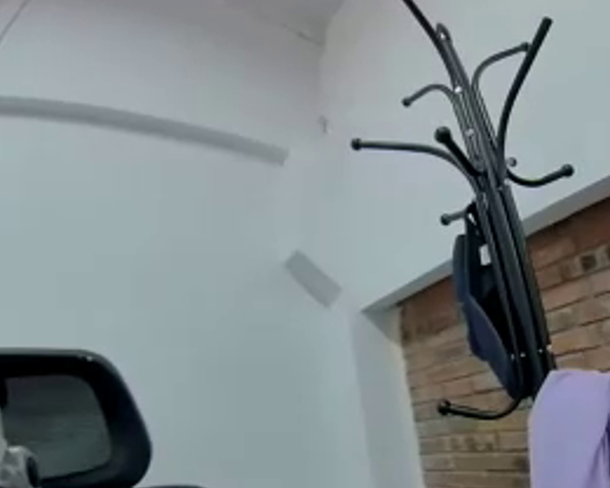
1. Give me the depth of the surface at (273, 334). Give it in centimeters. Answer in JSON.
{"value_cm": 120.7}
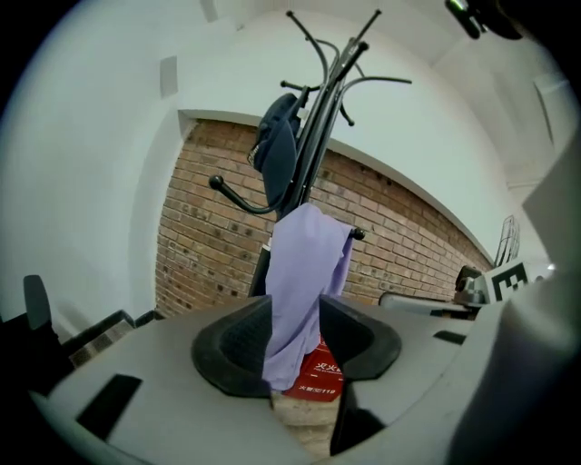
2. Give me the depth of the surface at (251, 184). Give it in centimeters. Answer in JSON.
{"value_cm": 64.3}
